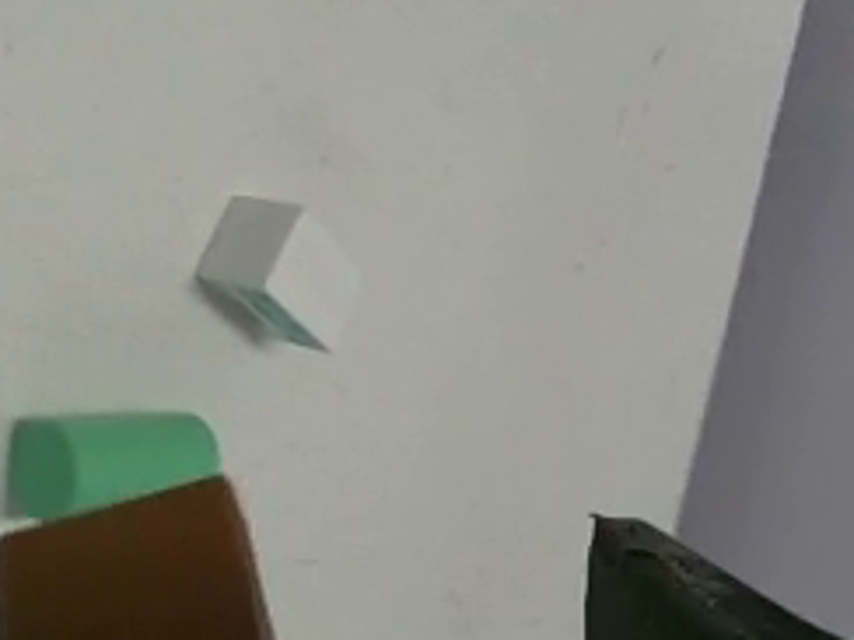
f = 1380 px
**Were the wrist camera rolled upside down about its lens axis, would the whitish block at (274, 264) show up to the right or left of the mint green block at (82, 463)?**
Left.

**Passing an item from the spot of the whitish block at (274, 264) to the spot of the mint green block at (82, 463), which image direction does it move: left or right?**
Left.

